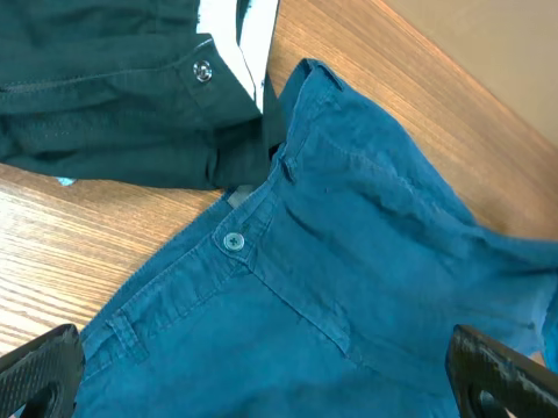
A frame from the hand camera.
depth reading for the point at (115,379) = 0.27 m.
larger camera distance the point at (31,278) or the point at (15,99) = The point at (31,278).
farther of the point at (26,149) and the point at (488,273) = The point at (488,273).
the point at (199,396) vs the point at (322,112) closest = The point at (199,396).
